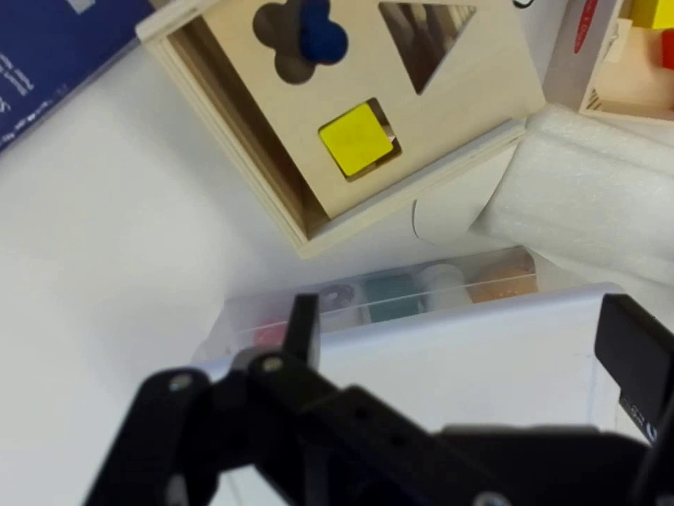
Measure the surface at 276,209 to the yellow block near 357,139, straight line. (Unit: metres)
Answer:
roughly 0.057 m
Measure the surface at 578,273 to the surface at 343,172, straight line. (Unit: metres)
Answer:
roughly 0.302 m
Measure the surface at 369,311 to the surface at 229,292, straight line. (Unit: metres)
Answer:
roughly 0.131 m
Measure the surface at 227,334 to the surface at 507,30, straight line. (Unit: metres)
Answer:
roughly 0.314 m
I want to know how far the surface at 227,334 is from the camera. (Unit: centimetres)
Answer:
44.0 cm, roughly.
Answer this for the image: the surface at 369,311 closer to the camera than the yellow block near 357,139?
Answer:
No.
